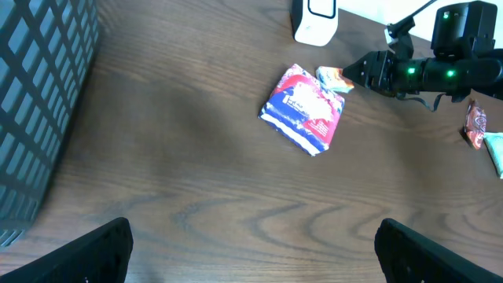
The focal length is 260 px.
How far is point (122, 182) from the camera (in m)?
0.357
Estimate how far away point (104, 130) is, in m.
0.372
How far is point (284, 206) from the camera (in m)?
0.433
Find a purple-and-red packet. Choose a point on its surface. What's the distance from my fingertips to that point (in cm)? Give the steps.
Where the fingertips would meet: pixel (250, 232), depth: about 9.5 cm
Purple-and-red packet: pixel (302, 107), depth: about 44.9 cm
Ahead = object depth - fingertip depth = 44.9 - 9.5 = 35.4 cm
Right of the fingertips: about 8.9 cm
Down from the fingertips: about -9.4 cm
Straight-line distance = sqrt(ahead^2 + right^2 + down^2) = sqrt(35.4^2 + 8.9^2 + (-9.4)^2) = 37.7 cm
